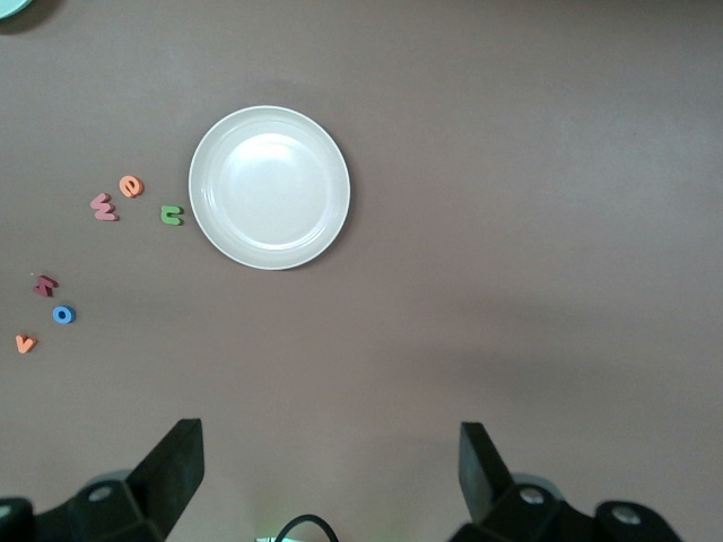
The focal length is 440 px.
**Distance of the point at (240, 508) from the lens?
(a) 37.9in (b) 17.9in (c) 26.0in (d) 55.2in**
c

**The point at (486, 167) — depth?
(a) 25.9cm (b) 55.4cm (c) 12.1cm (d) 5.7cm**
b

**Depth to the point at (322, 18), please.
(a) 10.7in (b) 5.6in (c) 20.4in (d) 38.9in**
c

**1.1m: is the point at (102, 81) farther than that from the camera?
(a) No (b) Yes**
a

